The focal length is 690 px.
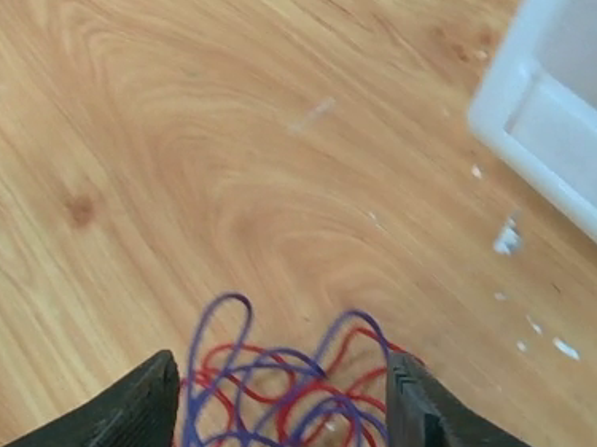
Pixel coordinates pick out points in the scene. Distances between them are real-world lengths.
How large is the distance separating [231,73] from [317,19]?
0.142ft

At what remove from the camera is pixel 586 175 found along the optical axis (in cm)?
19.2

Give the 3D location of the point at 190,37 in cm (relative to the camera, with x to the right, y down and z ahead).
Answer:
(-4.9, -8.3, 31.8)

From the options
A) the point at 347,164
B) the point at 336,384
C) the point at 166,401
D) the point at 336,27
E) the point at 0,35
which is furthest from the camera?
the point at 0,35

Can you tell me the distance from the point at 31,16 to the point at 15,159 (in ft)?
0.283

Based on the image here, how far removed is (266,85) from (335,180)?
0.058 meters

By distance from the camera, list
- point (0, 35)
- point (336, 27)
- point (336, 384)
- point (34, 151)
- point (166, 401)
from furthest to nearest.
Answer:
point (0, 35)
point (34, 151)
point (336, 27)
point (336, 384)
point (166, 401)

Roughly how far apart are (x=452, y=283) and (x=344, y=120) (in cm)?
8.2

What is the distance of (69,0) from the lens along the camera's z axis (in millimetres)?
355

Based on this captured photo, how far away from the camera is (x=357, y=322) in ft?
0.766

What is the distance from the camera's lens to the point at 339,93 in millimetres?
279

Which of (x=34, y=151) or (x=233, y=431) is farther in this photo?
(x=34, y=151)

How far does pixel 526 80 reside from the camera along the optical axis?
202 millimetres

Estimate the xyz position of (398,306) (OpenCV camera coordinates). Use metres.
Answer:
(0.034, 0.028, 0.232)

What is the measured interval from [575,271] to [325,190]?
3.70 inches

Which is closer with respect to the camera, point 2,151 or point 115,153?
point 115,153

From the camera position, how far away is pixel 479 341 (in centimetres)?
21.8

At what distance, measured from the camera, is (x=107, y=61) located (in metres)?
0.328

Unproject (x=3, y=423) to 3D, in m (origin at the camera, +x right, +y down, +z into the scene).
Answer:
(-0.113, 0.077, 0.258)

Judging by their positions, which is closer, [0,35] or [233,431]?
[233,431]

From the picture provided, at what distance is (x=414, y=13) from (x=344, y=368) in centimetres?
14.9

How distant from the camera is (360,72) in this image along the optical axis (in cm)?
28.0

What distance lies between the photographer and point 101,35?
33.7 centimetres
